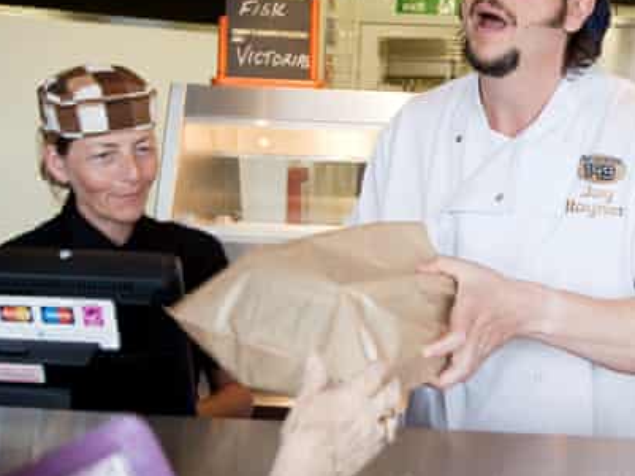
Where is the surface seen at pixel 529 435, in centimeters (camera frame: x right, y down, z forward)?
(23, 22, 134)

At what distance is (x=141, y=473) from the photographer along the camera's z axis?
37.4 inches

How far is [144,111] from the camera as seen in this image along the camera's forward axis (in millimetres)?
2152

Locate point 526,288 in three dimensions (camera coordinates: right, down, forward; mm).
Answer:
(247, 60, 1446)

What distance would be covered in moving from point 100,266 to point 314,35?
200cm

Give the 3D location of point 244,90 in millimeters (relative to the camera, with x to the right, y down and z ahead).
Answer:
(-175, -355, 2962)

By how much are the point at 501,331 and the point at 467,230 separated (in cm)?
49

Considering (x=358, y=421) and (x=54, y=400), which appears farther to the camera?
(x=54, y=400)

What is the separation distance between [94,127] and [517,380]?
2.72ft

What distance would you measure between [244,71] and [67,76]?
1069 mm

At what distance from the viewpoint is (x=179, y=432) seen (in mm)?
1331

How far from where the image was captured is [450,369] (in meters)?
1.30

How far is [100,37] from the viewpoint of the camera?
17.1 feet

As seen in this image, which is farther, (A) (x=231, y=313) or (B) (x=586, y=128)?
(B) (x=586, y=128)

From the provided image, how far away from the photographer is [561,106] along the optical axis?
6.15ft

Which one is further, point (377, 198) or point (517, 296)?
point (377, 198)

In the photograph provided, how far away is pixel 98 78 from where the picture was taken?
211 cm

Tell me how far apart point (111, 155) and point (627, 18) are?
15.9 ft

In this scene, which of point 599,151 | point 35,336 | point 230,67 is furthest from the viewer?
point 230,67

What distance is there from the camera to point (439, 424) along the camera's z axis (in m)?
1.90

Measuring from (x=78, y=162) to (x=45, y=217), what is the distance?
2.95m

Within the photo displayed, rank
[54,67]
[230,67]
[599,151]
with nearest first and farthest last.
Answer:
[599,151] → [230,67] → [54,67]

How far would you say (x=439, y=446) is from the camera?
51.4 inches
